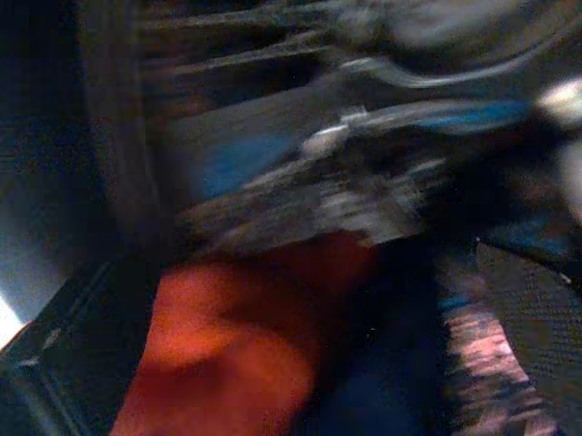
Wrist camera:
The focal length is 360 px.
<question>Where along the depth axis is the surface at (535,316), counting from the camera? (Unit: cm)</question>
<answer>7.8 centimetres</answer>
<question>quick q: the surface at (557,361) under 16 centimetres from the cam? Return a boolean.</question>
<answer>true</answer>
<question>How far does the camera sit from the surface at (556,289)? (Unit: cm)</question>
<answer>7.1 centimetres</answer>
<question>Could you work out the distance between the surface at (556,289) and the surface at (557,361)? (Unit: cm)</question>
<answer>1.5 centimetres</answer>
